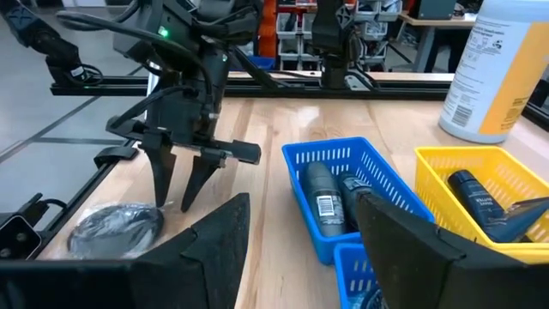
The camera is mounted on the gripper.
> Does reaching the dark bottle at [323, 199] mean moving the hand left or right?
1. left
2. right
2
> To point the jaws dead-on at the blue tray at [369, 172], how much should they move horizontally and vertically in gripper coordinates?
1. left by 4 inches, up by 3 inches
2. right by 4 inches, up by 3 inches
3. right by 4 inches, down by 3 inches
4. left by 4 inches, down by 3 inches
3
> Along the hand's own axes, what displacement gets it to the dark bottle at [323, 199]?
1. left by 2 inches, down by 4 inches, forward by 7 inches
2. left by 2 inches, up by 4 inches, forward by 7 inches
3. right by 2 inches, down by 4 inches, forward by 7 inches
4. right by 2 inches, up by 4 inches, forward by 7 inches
3
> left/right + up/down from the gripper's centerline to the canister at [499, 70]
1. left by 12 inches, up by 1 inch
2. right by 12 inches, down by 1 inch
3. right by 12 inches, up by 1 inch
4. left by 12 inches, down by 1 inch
3
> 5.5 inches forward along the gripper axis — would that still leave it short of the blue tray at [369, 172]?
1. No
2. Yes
2
